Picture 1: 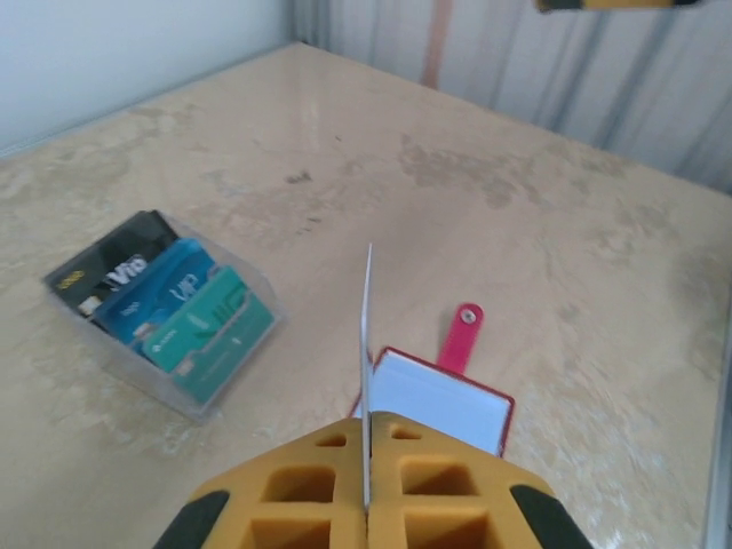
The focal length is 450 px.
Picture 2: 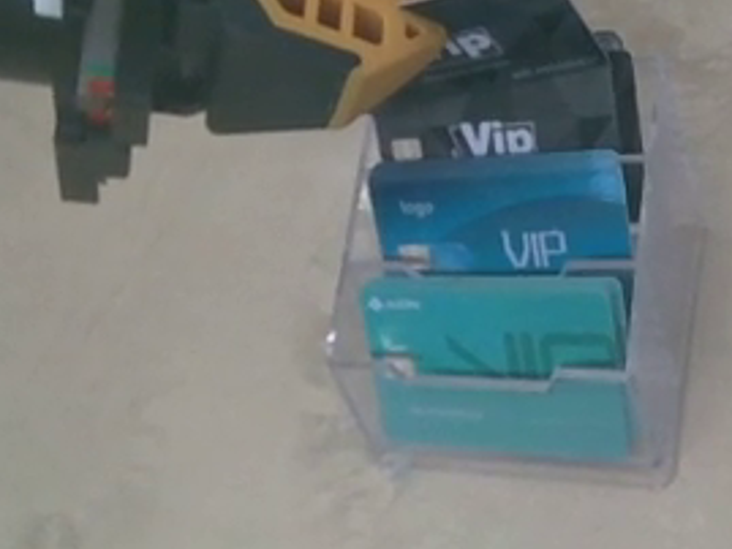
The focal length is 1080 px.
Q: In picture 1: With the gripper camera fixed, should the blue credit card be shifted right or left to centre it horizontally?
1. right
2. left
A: 1
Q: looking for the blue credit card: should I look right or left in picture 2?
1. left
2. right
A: 2
